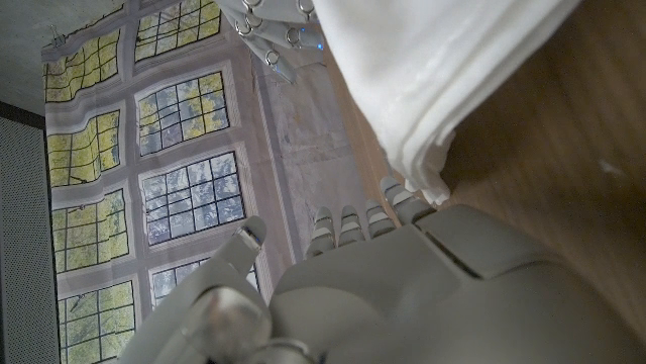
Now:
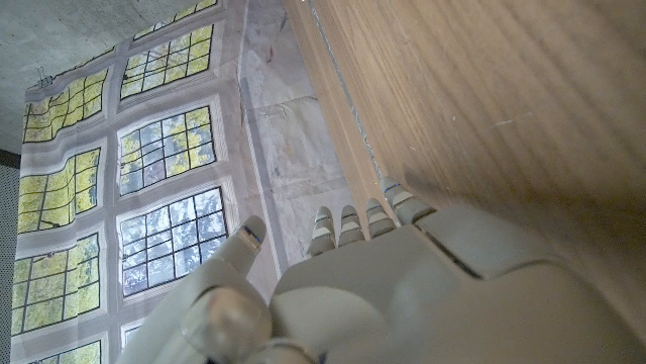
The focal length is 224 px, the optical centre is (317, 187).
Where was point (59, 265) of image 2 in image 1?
[90, 216]
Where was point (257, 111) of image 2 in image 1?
[268, 78]
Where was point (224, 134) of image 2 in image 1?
[237, 101]
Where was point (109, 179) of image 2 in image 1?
[129, 140]
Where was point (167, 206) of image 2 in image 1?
[185, 167]
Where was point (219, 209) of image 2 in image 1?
[233, 172]
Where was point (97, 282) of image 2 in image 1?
[125, 232]
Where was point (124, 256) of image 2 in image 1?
[147, 210]
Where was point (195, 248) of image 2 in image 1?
[212, 205]
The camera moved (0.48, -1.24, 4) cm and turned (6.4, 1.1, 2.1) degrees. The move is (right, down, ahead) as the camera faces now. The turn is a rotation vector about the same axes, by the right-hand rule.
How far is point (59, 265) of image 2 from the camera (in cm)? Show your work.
Same point in image 1: (90, 216)
Lens distortion: small, but non-square pixels can throw off triangulation
Depth by eye ≈ 59.5 cm
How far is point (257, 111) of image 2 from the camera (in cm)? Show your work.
Same point in image 1: (268, 78)
Lens distortion: small, but non-square pixels can throw off triangulation
Depth by eye ≈ 61.3 cm
